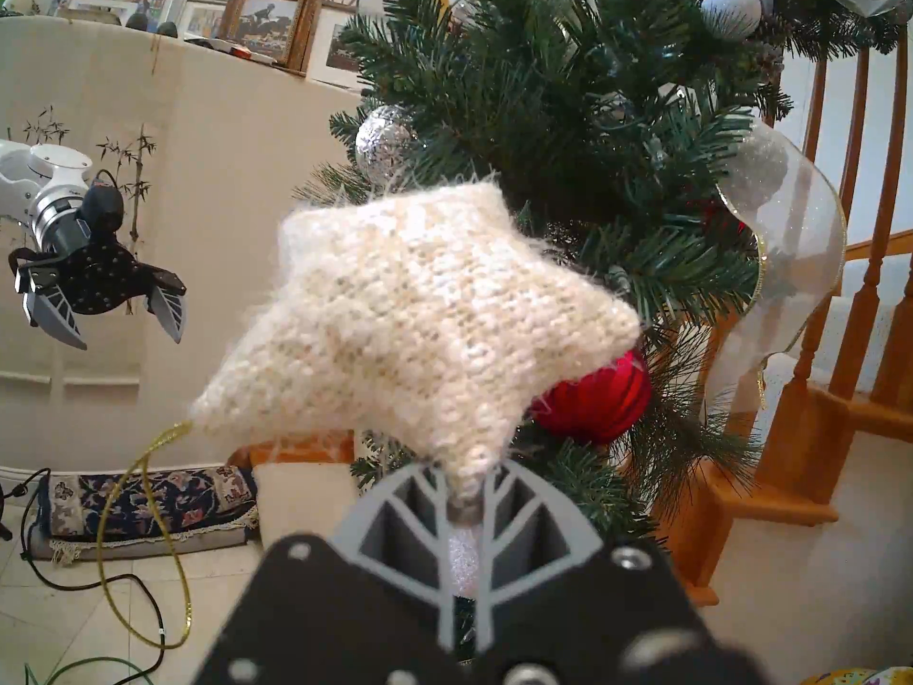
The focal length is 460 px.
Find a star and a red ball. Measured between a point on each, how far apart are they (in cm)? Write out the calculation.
Star: at (418, 322), depth ≈ 11.7 cm
Red ball: at (596, 407), depth ≈ 25.3 cm
Difference across the image ≈ 9.6 cm
Depth difference = 25.3 - 11.7 = 13.6 cm
Total distance = sqrt(difference across the image^2 + depth difference^2) = sqrt(9.6^2 + 13.6^2) = 16.6 cm
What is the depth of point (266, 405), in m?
0.115
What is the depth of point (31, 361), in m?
1.196
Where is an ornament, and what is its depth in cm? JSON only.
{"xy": [732, 13], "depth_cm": 45.6}
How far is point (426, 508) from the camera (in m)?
0.100
